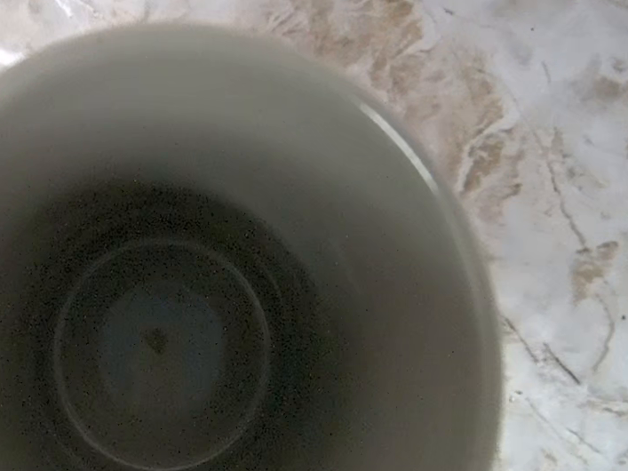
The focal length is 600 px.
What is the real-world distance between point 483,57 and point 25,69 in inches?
7.25

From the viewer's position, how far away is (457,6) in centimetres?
22.6

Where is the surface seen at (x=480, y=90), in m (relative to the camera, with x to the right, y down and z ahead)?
(0.052, -0.043, 0.224)

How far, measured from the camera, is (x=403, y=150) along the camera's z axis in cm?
7.9

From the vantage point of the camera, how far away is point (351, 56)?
0.214m

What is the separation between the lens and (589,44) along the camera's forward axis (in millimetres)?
237

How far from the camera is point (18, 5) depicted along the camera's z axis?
7.36 inches

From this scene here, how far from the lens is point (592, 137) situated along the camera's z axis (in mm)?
232

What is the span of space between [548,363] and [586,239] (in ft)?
0.135

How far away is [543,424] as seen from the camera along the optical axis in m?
0.212

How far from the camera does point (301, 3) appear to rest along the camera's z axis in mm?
212

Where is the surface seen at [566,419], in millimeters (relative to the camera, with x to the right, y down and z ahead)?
(80, 58, 214)

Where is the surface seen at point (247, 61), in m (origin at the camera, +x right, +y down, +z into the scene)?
(-0.009, -0.019, 0.076)

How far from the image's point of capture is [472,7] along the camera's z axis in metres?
0.228
